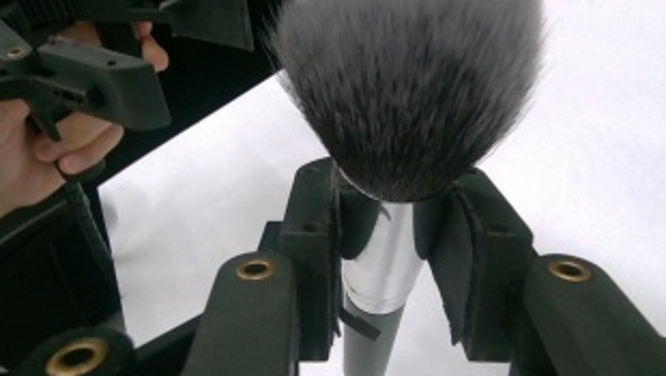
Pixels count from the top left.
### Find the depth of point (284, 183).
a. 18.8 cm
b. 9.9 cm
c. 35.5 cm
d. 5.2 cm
c

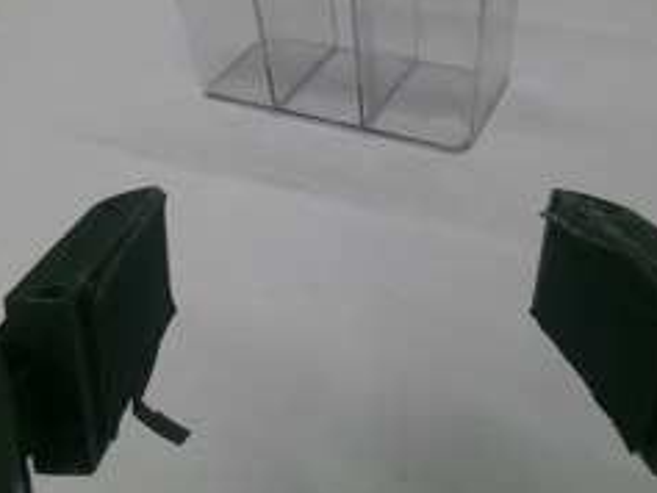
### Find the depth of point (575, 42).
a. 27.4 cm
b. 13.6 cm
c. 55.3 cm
a

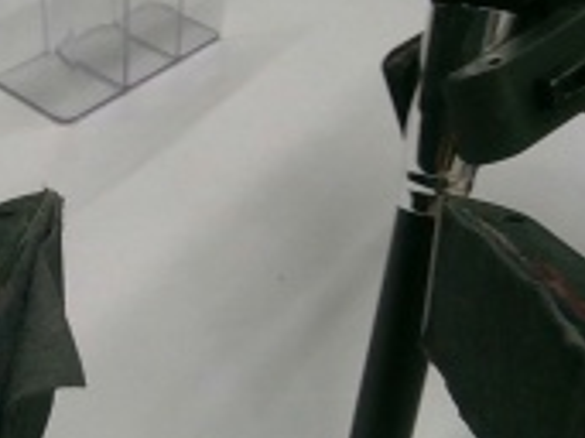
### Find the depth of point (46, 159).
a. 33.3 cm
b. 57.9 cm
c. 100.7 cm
a

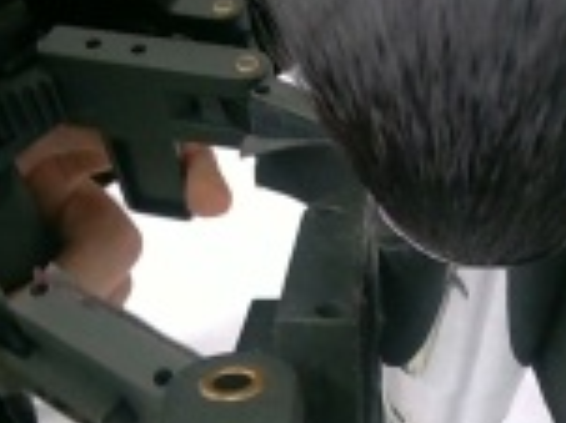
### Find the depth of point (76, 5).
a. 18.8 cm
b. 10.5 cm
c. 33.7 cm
a

